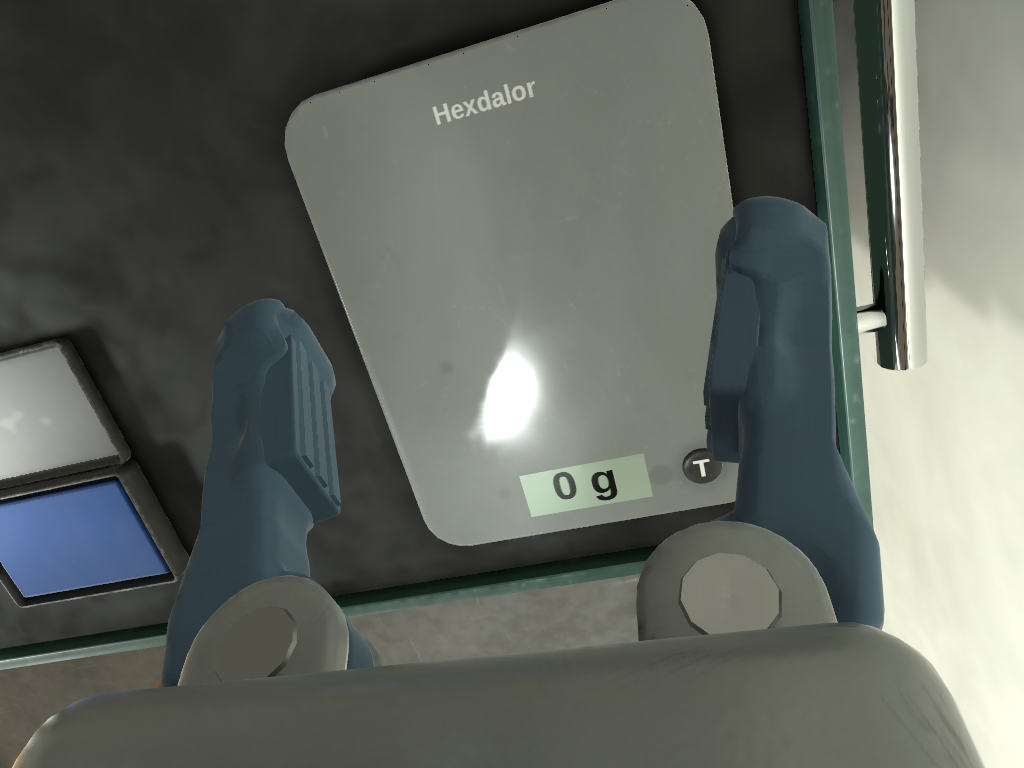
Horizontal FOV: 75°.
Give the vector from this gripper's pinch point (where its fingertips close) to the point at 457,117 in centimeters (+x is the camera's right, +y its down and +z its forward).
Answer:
(-2.1, -8.8, 13.5)

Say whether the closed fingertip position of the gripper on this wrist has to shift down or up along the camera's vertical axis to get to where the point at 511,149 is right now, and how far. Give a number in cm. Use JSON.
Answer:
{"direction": "up", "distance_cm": 7.7}

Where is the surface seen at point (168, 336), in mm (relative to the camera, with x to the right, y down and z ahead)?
(-170, -24, 328)

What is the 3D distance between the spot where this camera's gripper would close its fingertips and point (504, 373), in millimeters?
178

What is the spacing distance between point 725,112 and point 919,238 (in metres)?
0.15

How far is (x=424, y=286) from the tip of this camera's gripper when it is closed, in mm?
171

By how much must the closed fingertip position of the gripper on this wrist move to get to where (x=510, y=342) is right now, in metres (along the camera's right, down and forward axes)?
(0.000, -0.003, 0.171)

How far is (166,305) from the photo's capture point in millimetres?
322

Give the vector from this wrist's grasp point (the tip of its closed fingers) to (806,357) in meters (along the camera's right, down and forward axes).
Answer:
(0.039, 0.012, -0.037)

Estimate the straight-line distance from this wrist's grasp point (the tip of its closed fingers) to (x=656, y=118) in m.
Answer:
0.16

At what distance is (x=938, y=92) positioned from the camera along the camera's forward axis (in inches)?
20.81

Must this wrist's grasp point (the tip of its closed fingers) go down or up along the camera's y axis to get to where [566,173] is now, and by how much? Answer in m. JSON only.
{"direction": "up", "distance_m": 0.068}

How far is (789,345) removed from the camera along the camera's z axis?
0.09 meters

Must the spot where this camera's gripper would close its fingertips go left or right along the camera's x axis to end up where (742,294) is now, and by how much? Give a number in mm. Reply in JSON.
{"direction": "right", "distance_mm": 34}

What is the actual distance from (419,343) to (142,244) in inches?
5.52

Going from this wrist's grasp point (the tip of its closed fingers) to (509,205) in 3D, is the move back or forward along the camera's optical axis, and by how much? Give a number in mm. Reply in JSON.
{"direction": "forward", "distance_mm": 148}

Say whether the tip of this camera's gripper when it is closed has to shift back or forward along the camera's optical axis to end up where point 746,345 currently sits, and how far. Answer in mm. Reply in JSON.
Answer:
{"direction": "back", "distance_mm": 34}

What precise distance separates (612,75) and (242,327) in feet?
0.62

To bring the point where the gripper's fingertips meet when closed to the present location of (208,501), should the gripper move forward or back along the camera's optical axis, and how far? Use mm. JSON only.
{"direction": "back", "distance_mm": 29}

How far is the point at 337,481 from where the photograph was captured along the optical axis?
10.7 cm
